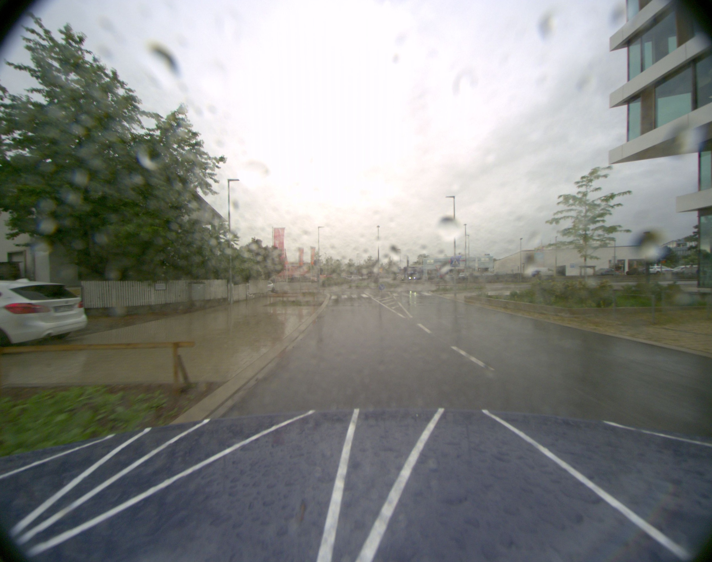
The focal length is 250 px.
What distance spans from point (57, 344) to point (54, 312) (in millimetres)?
1358

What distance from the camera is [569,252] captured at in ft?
191

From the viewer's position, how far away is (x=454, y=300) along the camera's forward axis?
670 inches

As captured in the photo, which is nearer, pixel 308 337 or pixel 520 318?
pixel 308 337

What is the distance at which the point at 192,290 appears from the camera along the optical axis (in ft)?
43.8

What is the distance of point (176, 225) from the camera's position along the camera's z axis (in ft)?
43.3

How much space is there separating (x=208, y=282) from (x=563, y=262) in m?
72.3

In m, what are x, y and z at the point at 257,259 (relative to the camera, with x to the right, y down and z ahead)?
(-9.95, -2.44, 24.97)

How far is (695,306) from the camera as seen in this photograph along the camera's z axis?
30.7 feet

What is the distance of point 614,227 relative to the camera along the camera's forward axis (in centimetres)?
1162

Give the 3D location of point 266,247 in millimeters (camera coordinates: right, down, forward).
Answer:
(-8760, -3489, 24159)

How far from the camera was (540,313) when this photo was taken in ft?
32.1

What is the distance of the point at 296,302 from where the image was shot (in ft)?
61.6

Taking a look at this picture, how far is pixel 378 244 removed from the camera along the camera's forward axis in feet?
97.8

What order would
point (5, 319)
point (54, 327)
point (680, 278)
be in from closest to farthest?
point (5, 319), point (54, 327), point (680, 278)

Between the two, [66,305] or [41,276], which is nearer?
[66,305]

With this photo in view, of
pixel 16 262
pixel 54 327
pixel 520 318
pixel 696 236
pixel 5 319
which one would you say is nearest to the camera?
pixel 5 319

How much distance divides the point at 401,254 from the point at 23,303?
58361 millimetres

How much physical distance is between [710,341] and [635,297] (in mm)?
5701

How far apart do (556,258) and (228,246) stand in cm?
7016

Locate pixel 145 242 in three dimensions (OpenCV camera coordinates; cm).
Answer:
(-994, -193, 1174)

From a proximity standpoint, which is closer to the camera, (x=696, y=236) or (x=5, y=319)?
(x=5, y=319)

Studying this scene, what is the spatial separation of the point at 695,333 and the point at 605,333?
6.66ft
